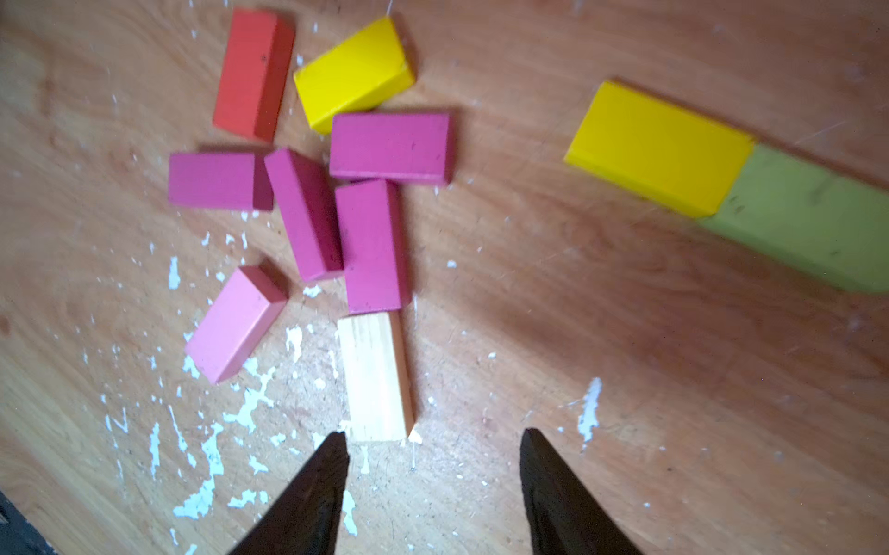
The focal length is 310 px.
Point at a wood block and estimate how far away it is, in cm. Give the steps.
Pixel: (375, 374)
Opposite edges: (368, 314), (383, 441)
Size in the image = sqrt((383 - 368)**2 + (441 - 314)**2) = 128 px
Actual size ~ 6.2 cm
Distance = focal length * actual size / size in the image = 310 * 6.2 / 128 = 15.0 cm
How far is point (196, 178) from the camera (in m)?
0.182
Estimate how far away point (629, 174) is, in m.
0.128
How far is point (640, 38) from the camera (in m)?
0.139
